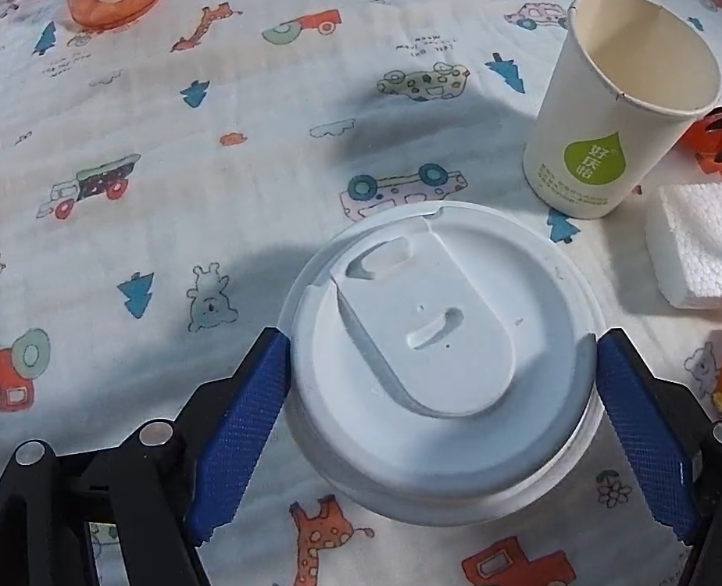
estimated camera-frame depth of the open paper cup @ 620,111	12.7 cm
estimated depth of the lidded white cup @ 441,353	11.5 cm
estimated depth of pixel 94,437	15.7 cm
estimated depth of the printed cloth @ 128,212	19.4 cm
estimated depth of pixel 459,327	11.7 cm
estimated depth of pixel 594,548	14.2 cm
